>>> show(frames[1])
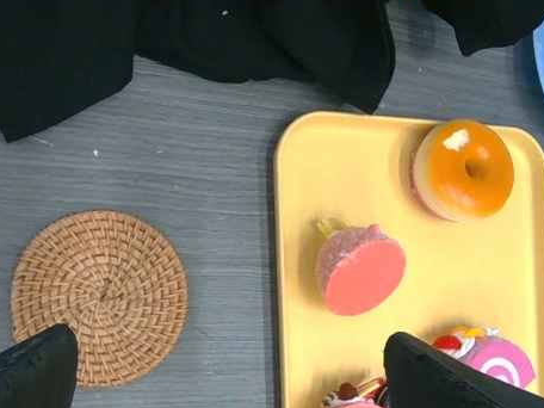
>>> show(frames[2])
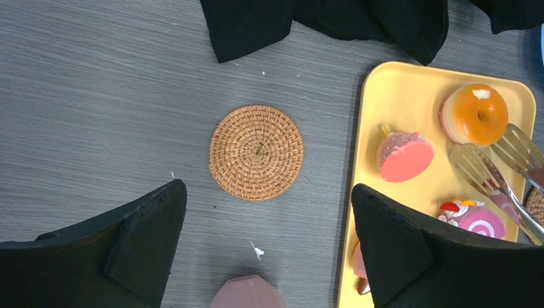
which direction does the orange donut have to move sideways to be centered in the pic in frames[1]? left
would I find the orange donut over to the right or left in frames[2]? right
